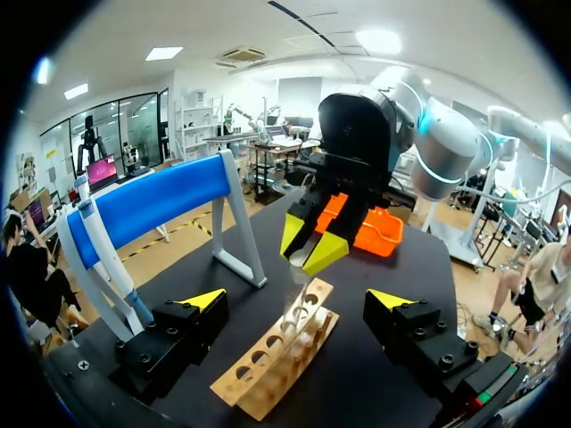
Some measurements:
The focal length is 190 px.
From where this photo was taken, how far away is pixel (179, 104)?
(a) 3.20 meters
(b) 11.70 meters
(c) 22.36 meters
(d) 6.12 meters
(a)
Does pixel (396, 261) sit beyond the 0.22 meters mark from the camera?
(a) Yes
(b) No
(a)
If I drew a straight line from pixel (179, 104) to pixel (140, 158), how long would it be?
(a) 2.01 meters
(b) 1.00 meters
(a)
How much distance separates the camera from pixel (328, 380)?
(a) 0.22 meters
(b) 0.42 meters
(a)
